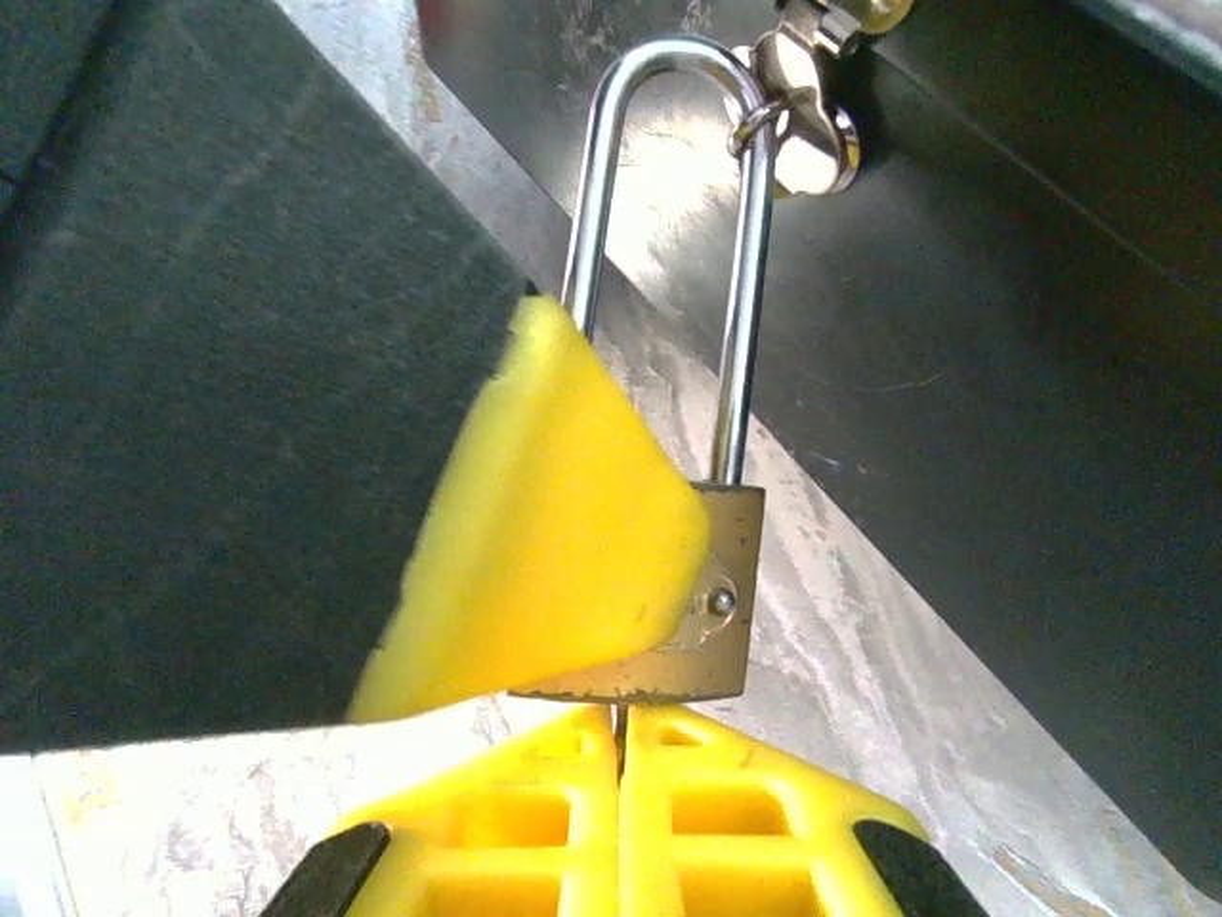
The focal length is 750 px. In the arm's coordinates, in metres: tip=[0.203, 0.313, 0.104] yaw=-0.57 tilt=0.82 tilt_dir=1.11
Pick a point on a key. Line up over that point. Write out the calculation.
Key: pixel (617, 723)
Going straight down, the gripper lands at: (668, 743)
Offset right in the image ≈ 0.001 m
Offset up in the image ≈ 0.002 m
Image right, in the arm's axes = (cos(yaw), sin(yaw)) = (cos(-0.57), sin(-0.57)) = (0.842, -0.540)
Image up, in the arm's axes = (-sin(yaw), cos(yaw)) = (0.540, 0.842)
Move = offset right · image right + offset up · image up = 0.001 · (0.842, -0.540) + 0.002 · (0.540, 0.842) = (0.002, 0.001) m
Goal = tip + move = (0.203, 0.313) + (0.002, 0.001) = (0.205, 0.314) m
Length of the move = √(0.002² + 0.001²) = 0.002 m
Lined up before the move (within 0.02 m)? 0.002 < 0.02, so yes
